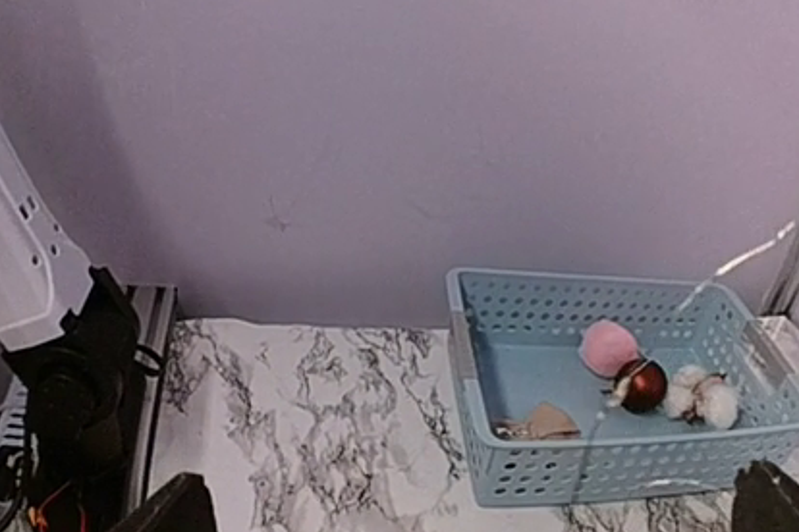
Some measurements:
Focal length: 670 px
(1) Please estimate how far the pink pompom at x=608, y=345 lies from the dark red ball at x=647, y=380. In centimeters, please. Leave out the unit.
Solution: 5.1
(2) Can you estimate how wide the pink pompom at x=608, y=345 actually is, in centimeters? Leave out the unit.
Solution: 4.8
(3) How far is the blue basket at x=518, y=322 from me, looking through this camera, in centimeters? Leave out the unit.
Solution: 62.0
